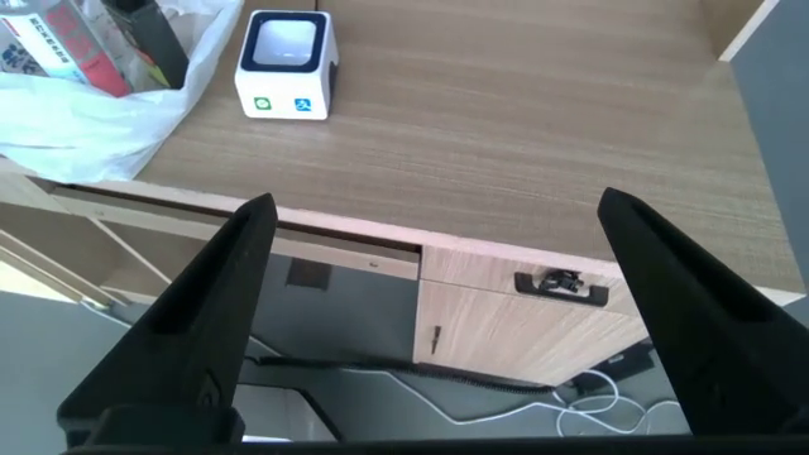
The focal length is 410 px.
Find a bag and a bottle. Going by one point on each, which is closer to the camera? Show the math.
Bag: at (82, 134), depth ~ 40.4 cm
Bottle: at (46, 23), depth ~ 34.4 cm
Comparison: 34.4 < 40.4
Closer to the camera: bottle
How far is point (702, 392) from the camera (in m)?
0.08
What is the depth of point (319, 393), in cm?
102.6
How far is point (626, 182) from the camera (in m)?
0.46
